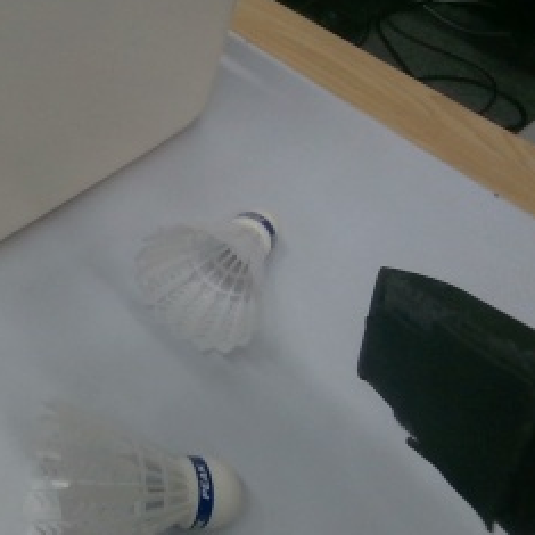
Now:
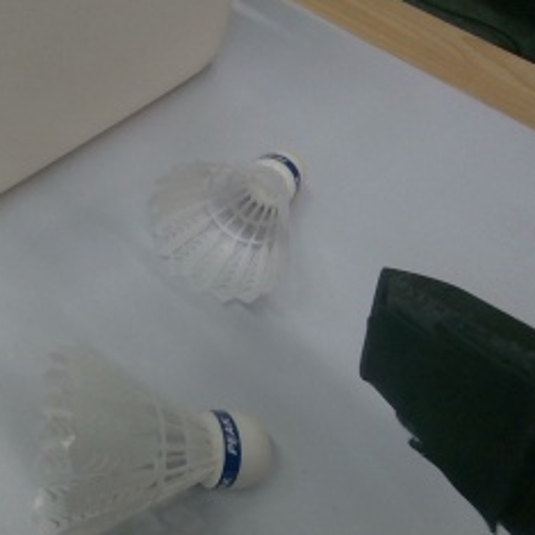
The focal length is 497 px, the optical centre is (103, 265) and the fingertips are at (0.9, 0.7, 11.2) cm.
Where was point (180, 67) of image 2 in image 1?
[169, 125]
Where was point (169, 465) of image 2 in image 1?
[148, 509]
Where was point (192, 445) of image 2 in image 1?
[169, 490]
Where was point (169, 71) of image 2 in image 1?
[159, 130]
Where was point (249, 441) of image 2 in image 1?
[222, 486]
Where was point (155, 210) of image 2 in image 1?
[143, 262]
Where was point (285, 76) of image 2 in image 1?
[266, 133]
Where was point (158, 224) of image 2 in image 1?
[145, 275]
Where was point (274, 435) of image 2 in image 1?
[246, 479]
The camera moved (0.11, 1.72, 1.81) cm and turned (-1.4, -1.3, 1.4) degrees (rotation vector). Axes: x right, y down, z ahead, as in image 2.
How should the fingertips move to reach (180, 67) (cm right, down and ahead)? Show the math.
Match in image 1: (169, 125)
Lens distortion: small
Without the rotation = (169, 125) rotated by (1.4, 1.3, -1.4) degrees = (177, 110)
Disparity in y = 110 - 67 = 43 px
Pixels from centre = 110 - 265 = -155 px
Depth = (focal length * move down - pixels from centre * move ahead) / disparity = (497 * 1.72 - (-155) * 1.81) / 43 = (854.84 - (-280.55)) / 43 = 1135.39 / 43 = 26.4 cm
Right of the camera = (x - centre x) * depth / focal length = (180 - 103) * 26.4 / 497 = 4.1 cm
Down from the camera = (y - centre y) * depth / focal length = (67 - 265) * 26.4 / 497 = -10.5 cm
Offset = (right, down, depth) - fingertips = (4.1, -10.5, 26.4) - (0.9, 0.7, 11.2) = (3.2, -11.2, 15.2) cm
If I closed now, would that point be between the fingertips? no
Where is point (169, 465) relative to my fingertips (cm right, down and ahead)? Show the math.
Match in image 1: (148, 509)
Lens distortion: small
Without the rotation = (148, 509) rotated by (1.4, 1.3, -1.4) degrees = (165, 493)
Disparity in y = 493 - 465 = 28 px
Pixels from centre = 493 - 265 = 228 px
Depth = (focal length * move down - pixels from centre * move ahead) / disparity = (497 * 1.72 - 228 * 1.81) / 28 = (854.84 - 412.68) / 28 = 442.16 / 28 = 15.8 cm
Right of the camera = (x - centre x) * depth / focal length = (169 - 103) * 15.8 / 497 = 2.1 cm
Down from the camera = (y - centre y) * depth / focal length = (465 - 265) * 15.8 / 497 = 6.4 cm
Offset = (right, down, depth) - fingertips = (2.1, 6.4, 15.8) - (0.9, 0.7, 11.2) = (1.2, 5.7, 4.6) cm
If I closed now, would that point be between the fingertips? no
